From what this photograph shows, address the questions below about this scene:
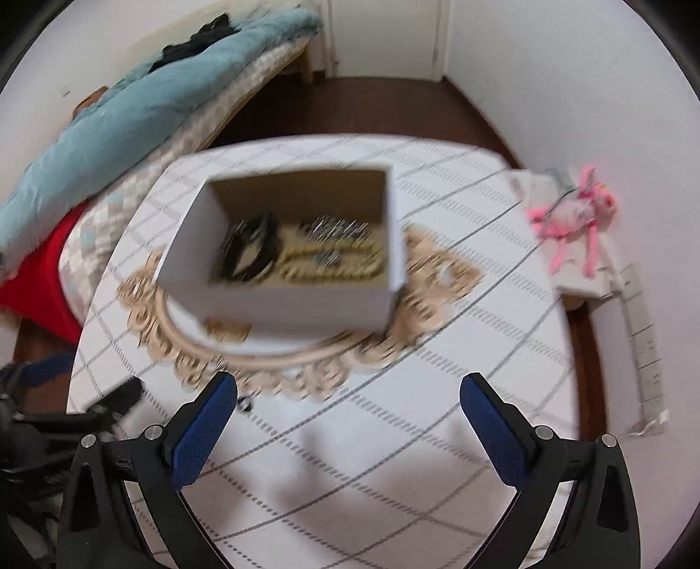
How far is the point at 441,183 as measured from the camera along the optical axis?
11.46 inches

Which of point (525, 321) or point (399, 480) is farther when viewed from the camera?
point (525, 321)

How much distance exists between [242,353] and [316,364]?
0.205ft

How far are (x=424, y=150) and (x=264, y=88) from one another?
203.8 cm

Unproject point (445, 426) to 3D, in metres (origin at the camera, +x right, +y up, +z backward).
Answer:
(0.072, -0.094, -0.174)

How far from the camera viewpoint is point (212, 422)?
8.1cm

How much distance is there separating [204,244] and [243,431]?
0.545 ft

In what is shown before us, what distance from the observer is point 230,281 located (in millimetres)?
229

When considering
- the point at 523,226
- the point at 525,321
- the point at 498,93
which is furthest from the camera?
the point at 498,93

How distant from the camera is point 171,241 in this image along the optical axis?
175 millimetres

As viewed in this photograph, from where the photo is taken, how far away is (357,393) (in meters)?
0.189

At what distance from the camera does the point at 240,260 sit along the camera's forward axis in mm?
246

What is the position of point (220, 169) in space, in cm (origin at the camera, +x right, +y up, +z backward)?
(-18.4, 18.6, -32.8)

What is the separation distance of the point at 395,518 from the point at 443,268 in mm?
212

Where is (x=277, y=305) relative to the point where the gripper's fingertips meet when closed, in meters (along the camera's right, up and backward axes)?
(-0.048, 0.032, -0.047)

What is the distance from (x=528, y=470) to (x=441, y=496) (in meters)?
0.137

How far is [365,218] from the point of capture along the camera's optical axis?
0.251 meters

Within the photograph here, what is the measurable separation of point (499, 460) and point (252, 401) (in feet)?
0.572

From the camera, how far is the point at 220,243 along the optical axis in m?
0.251

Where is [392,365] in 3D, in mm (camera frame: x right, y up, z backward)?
(34, -51, -198)

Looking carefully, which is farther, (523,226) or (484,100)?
(484,100)

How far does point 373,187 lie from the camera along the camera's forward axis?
8.63 inches

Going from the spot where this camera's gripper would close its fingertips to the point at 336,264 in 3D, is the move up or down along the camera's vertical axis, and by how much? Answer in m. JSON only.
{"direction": "up", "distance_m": 0.065}

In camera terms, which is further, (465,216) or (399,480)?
(465,216)

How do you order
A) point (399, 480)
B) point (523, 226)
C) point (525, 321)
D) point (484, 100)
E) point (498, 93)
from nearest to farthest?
point (399, 480) < point (525, 321) < point (523, 226) < point (498, 93) < point (484, 100)

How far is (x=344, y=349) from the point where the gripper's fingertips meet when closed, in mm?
76

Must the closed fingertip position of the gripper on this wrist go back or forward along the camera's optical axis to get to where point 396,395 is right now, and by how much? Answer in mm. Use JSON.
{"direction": "forward", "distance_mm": 58}
